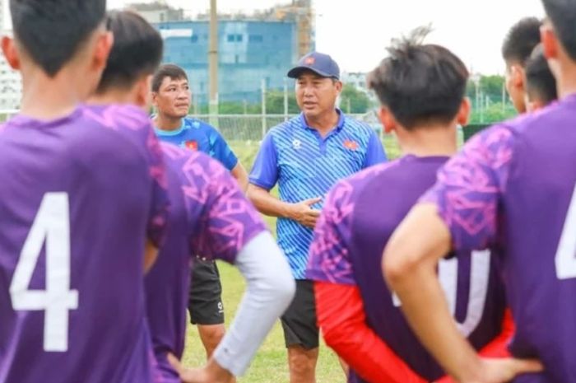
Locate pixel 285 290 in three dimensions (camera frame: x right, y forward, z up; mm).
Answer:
(-8, 5849, -274)

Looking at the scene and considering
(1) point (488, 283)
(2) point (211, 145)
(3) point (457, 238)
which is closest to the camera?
(3) point (457, 238)

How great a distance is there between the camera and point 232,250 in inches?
231

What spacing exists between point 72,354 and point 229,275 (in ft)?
69.3

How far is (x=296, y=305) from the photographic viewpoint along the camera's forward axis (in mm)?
13075

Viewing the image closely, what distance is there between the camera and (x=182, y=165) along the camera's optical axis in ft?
19.4

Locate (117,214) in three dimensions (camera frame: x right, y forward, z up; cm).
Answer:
(-41, 511, -6)

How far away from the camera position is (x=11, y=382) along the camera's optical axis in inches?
207

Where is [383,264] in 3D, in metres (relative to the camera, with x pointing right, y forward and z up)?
(0.23, 5.15, -0.18)

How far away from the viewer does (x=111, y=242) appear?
5.13 metres

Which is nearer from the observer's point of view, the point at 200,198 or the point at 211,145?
the point at 200,198

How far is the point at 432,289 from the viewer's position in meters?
5.05

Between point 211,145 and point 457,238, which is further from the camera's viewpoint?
point 211,145

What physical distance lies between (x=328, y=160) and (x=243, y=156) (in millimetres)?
42094

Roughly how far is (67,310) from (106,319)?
0.34ft

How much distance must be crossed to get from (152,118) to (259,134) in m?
48.4

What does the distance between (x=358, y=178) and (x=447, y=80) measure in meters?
0.39

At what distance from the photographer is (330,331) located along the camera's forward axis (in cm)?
633

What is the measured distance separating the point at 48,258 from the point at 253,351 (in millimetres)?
1092

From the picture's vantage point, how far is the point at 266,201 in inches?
522

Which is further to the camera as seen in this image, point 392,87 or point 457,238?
point 392,87

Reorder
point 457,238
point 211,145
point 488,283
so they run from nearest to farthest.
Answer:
point 457,238 < point 488,283 < point 211,145

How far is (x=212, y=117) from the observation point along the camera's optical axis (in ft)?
174
